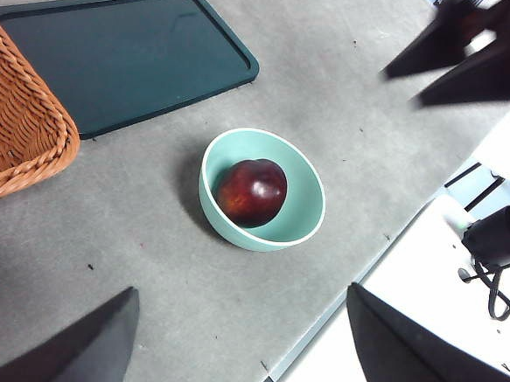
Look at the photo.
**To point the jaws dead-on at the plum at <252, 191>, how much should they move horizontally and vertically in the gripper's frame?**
0.6 cm right, 4.1 cm down

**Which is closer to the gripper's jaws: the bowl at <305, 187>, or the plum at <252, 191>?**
the plum

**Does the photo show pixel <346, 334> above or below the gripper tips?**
below

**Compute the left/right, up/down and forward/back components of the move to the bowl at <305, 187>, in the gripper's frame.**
5.9 cm right, 5.2 cm down, 26.3 cm forward

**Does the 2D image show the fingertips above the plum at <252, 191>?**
no

